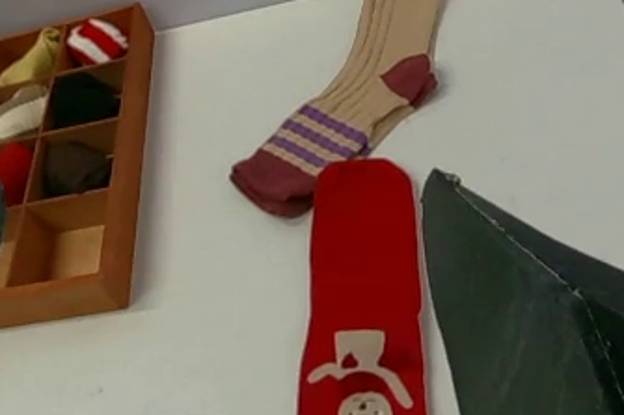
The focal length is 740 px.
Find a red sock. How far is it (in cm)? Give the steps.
Location: (362, 395)
Endpoints: (310, 324), (418, 324)
Span in the image = 418 - 310 = 108 px
Real span ≈ 7.7 cm
Depth = focal length × real span / span in the image = 740 × 7.7 / 108 = 52.8 cm
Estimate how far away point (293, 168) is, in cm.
62.6
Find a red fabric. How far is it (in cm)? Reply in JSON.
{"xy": [10, 160], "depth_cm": 68.4}
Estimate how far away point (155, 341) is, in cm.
56.7
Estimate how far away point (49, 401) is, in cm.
55.7
